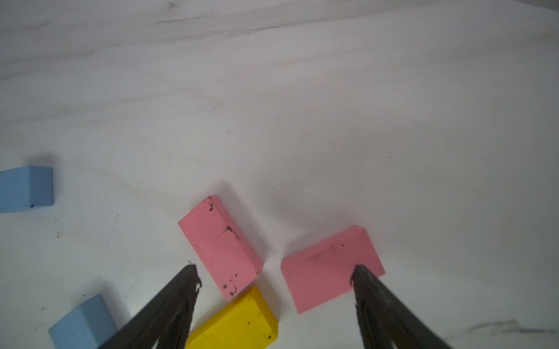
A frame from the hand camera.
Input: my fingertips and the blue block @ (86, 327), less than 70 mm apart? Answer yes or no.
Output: no
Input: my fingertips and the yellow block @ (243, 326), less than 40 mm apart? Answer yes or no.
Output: no
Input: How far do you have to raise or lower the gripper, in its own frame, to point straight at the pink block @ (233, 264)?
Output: 26 mm down
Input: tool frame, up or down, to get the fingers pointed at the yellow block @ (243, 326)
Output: down
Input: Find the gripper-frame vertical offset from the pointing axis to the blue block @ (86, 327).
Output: 63 mm down
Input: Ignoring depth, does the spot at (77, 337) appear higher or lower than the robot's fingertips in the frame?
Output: lower
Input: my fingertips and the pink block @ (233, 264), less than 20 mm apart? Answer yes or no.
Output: no
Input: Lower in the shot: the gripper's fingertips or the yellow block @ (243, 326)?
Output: the yellow block @ (243, 326)
